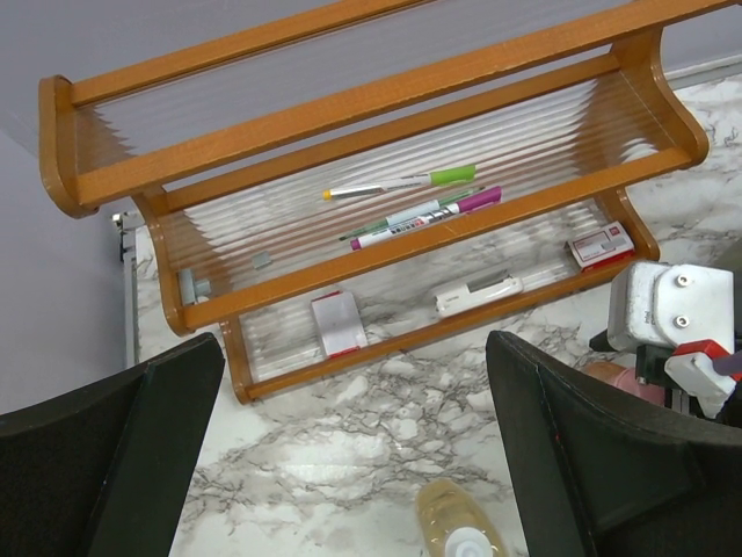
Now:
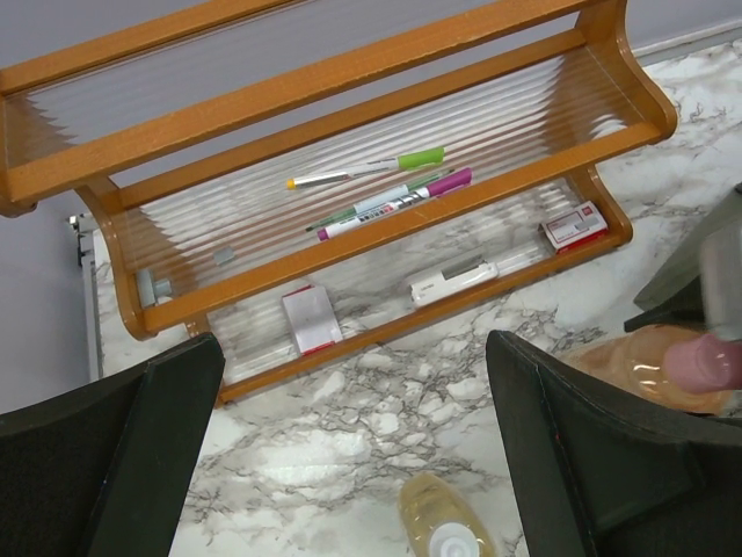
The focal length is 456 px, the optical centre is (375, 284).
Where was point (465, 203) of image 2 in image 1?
[494, 220]
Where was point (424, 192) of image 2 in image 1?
[455, 207]
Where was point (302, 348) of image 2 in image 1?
[327, 351]
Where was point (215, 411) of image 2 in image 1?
[242, 407]
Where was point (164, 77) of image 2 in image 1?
[217, 92]
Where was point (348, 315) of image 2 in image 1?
[374, 321]
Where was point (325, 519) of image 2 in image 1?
[342, 517]
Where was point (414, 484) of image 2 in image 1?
[431, 489]
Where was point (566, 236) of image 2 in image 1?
[592, 255]
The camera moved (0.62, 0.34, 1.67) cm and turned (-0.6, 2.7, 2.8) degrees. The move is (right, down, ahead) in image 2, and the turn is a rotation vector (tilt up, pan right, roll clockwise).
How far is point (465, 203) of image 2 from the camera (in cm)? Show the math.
Match in image 1: (494, 220)
Lens distortion: small
With the camera's turn undone = (494, 220) rotated by (0.6, -2.7, -2.8) degrees = (468, 211)
Disparity in y = 211 - 203 = 8 px, too small to triangulate
Estimated depth ~ 38.4 cm
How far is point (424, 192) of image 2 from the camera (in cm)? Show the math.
Match in image 1: (455, 207)
Lens distortion: small
With the camera's turn undone = (455, 207) rotated by (0.6, -2.7, -2.8) degrees = (429, 199)
Disparity in y = 199 - 192 = 7 px, too small to triangulate
Estimated depth ~ 38.6 cm
